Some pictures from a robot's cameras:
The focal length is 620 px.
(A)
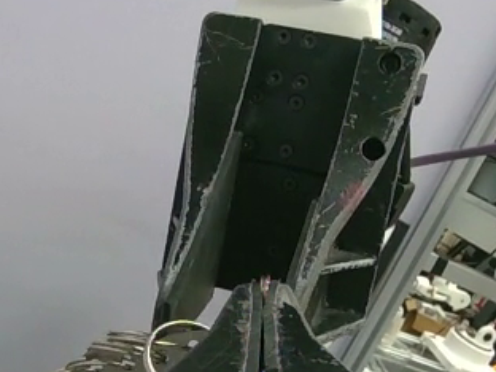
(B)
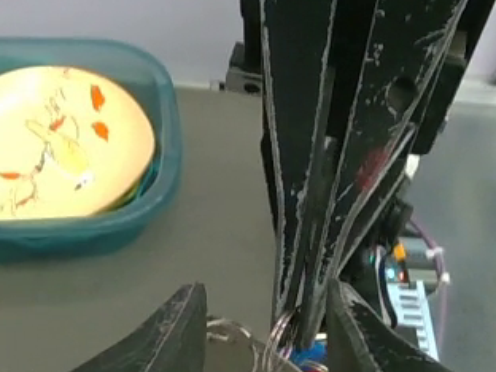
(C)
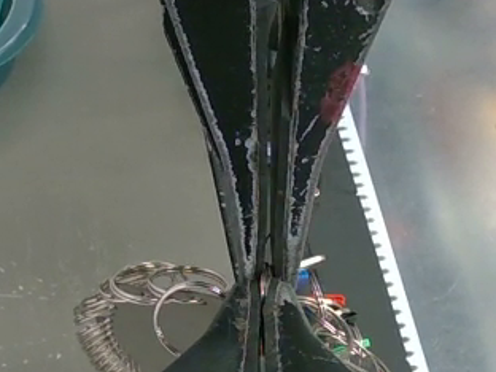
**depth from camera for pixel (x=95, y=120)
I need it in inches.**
around 20.0 inches

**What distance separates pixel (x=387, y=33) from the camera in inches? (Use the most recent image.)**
around 23.2 inches

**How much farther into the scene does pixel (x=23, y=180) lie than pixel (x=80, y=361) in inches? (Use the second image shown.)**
around 3.1 inches

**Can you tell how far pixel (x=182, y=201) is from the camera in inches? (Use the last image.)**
around 19.3 inches

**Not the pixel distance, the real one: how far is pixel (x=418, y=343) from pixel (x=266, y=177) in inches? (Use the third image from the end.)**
around 52.4 inches

